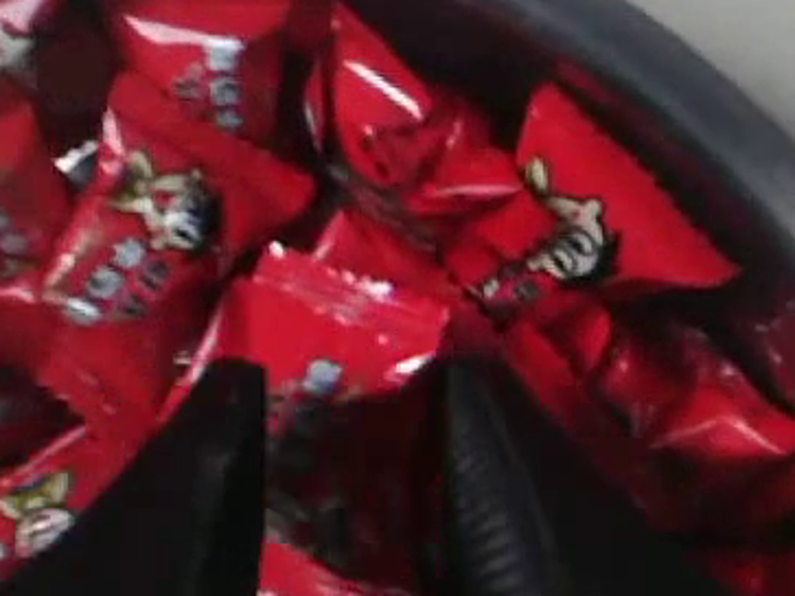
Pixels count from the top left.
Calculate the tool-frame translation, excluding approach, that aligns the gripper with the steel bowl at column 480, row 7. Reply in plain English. The in-plane displacement from the gripper axis to the steel bowl at column 480, row 7 amounts to 14 mm right and 44 mm up.
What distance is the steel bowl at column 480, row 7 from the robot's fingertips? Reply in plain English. The separation between the fingertips and the steel bowl at column 480, row 7 measures 49 mm.
